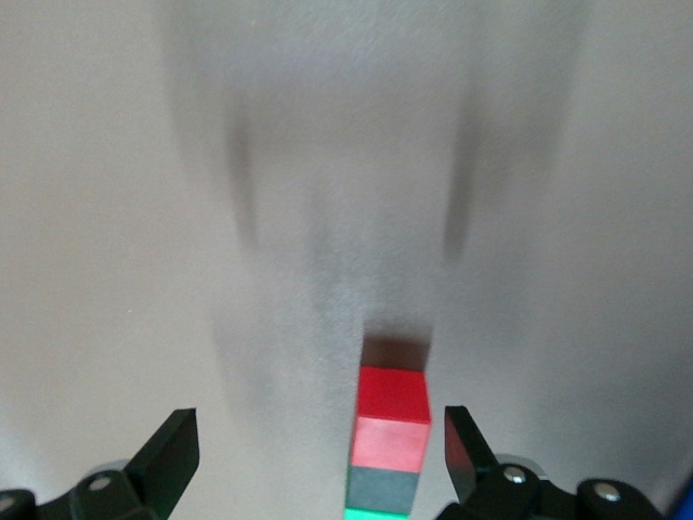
Operator: Which is the more faraway one, the spot at pixel <554, 249> or the spot at pixel <29, 419>? Answer in a sentence.
Robot: That would be the spot at pixel <29, 419>.
Operator: Please report the distance between the lens and the spot at pixel <112, 207>. Tell me briefly.
Robot: 19.4cm.
Operator: Quick one: depth of the spot at pixel <116, 356>? Tell me briefly.
Robot: Estimated at 23.2cm.
Operator: What's the distance from my viewpoint to the spot at pixel <670, 262>? Tell me briefly.
Robot: 18.9cm or so.
